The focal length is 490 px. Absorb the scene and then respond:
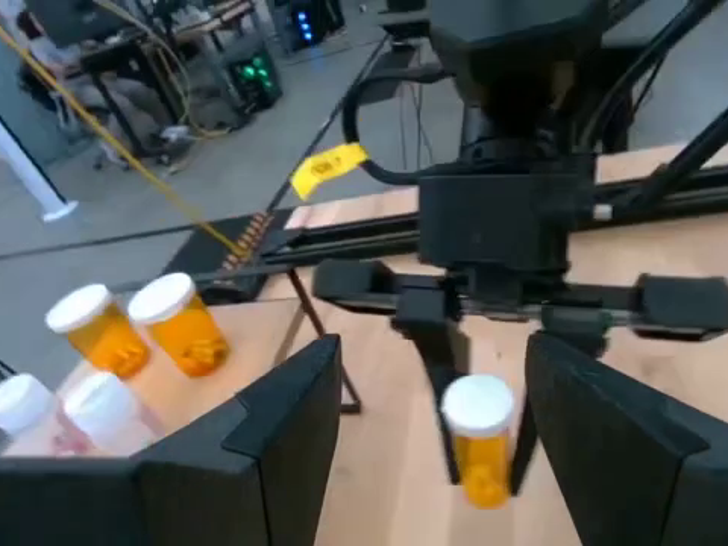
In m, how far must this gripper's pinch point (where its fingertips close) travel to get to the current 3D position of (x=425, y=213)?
0.086

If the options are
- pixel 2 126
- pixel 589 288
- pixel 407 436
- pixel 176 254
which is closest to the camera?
pixel 589 288

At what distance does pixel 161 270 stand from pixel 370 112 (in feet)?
6.328

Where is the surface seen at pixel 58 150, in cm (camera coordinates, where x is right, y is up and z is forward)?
(-299.2, 119.7, 493.6)

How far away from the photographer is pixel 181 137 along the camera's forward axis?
4287mm

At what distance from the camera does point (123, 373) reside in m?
0.388

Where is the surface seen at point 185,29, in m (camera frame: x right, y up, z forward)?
(-1.551, 2.124, 4.355)

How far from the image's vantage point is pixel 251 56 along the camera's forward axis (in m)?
4.579

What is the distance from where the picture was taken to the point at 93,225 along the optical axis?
3.613 meters

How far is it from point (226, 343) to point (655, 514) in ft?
1.130

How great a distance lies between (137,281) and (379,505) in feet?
8.622

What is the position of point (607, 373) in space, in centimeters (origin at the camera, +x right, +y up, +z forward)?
(4.2, -1.7, 8.2)

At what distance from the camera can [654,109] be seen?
2481mm

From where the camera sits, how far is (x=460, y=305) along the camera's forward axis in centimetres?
23.7

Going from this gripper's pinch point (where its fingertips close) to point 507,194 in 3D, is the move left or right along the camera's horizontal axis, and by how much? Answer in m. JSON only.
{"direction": "right", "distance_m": 0.035}

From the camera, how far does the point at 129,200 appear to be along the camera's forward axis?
3.762 meters

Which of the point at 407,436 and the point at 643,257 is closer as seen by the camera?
the point at 407,436

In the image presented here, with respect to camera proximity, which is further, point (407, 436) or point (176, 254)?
point (176, 254)

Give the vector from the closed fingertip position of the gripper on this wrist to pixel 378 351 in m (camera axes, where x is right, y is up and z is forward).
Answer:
(0.001, -0.065, 0.428)

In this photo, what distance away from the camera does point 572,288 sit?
0.214 meters

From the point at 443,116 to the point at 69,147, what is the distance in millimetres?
3970

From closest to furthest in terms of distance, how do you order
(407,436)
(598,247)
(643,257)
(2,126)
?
(407,436) → (643,257) → (598,247) → (2,126)

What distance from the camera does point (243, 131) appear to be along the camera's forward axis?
4.347 m

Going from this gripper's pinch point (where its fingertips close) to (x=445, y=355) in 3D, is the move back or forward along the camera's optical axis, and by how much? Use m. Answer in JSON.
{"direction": "forward", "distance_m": 0.122}

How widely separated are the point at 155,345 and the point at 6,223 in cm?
481.0

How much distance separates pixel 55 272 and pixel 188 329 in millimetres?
3345
